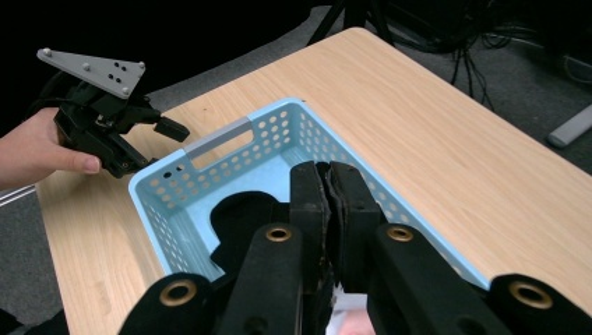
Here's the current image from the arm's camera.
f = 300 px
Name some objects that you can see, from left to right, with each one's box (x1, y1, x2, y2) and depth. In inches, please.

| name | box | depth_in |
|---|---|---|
| light blue plastic basket | [128, 98, 489, 288] | 13.9 |
| black cloth item | [211, 191, 279, 276] | 13.7 |

